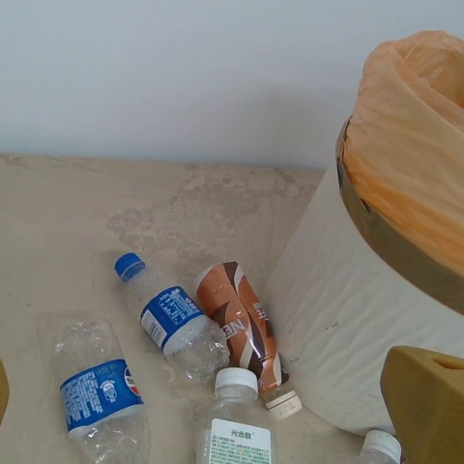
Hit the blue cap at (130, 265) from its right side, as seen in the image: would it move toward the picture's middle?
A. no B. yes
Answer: A. no
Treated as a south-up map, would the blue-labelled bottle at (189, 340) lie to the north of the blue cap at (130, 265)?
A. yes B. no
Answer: A. yes
